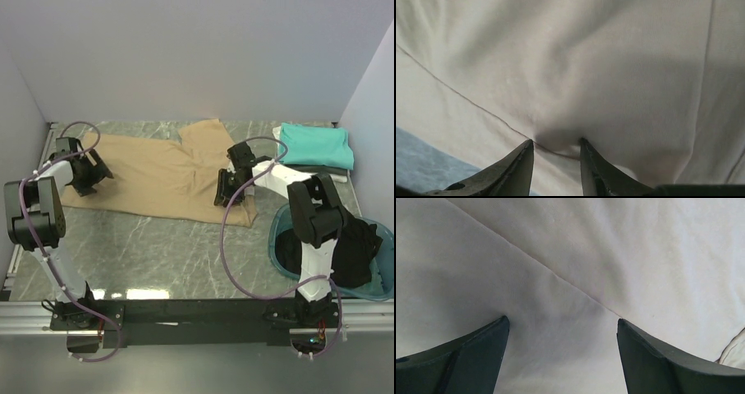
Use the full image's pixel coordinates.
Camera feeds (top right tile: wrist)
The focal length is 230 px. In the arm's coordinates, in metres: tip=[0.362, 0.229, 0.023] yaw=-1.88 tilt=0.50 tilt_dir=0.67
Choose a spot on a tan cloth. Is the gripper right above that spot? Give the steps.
Tan cloth: at (606, 55)
Going straight down, the gripper lands at: (561, 138)
Error right in the picture ≈ 0.024 m
Error up in the picture ≈ 0.060 m
Picture right, in the arm's axes = (cos(yaw), sin(yaw)) = (cos(-1.88), sin(-1.88)) = (-0.304, -0.953)
Picture up, in the arm's axes = (-sin(yaw), cos(yaw)) = (0.953, -0.304)
Move = error right · picture right + error up · picture up = 0.024 · (-0.304, -0.953) + 0.060 · (0.953, -0.304) = (0.050, -0.041) m
New position = tip + move = (0.362, 0.229) + (0.050, -0.041) = (0.412, 0.188) m
Distance to move = √(0.050² + (-0.041)²) = 0.065 m
Lined up (within 0.02 m)? 0.065 ≥ 0.02, so no
